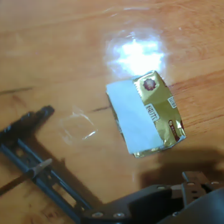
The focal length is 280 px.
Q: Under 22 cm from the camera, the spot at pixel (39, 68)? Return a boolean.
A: false
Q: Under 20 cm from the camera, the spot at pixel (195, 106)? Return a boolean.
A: false
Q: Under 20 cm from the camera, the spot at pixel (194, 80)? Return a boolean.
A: false
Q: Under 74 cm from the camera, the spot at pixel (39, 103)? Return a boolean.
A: true
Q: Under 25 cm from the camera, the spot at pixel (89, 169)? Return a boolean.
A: false
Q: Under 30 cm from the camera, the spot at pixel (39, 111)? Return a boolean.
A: false
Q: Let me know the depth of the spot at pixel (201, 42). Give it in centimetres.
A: 46.6
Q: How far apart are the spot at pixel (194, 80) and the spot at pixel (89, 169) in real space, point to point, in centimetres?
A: 24.1
